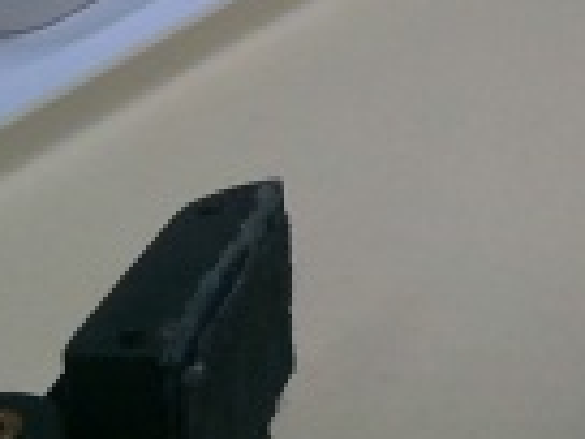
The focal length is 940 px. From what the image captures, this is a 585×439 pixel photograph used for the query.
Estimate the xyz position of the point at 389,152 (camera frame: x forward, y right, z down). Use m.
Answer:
(0.246, 0.026, -0.018)

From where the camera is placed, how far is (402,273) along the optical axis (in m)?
0.22

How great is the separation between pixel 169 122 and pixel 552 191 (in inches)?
4.21

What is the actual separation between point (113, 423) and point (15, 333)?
158 mm

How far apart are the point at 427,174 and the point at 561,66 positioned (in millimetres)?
58

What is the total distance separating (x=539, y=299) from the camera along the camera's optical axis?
20.5 centimetres

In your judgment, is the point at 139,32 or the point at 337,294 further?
the point at 139,32

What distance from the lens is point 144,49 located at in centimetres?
27.1

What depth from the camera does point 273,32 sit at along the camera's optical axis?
288mm

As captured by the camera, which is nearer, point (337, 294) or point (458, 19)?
point (337, 294)

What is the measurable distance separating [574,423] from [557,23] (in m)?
0.14

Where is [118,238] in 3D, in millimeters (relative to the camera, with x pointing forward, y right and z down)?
(239, -41, 5)

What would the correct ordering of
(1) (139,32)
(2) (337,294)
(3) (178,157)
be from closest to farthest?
(2) (337,294) → (3) (178,157) → (1) (139,32)

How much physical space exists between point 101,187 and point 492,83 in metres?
0.11

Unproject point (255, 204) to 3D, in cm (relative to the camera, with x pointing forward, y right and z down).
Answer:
(9.6, -0.3, -0.2)

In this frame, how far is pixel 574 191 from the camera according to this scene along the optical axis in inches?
8.90

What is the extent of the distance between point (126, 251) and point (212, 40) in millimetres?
76

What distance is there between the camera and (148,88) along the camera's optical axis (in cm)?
27.2

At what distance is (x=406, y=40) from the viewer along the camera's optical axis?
0.28m

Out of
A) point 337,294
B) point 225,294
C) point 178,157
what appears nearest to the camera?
point 225,294

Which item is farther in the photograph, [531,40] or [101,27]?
[101,27]

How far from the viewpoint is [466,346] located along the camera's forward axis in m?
0.20

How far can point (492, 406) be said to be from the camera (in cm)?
18.8
